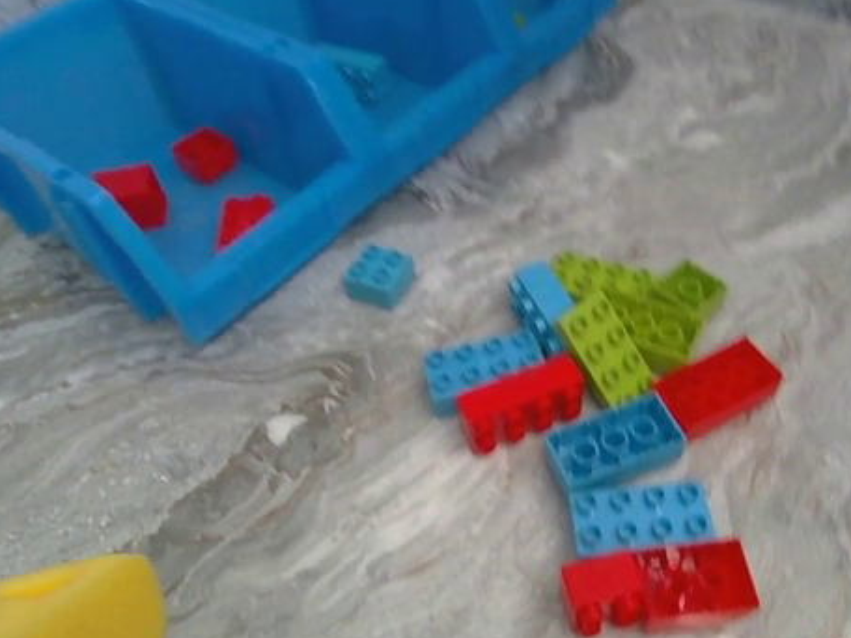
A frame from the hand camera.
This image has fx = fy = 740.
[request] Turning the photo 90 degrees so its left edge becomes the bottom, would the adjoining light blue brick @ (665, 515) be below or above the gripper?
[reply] above
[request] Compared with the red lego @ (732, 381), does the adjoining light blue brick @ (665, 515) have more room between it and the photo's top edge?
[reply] yes
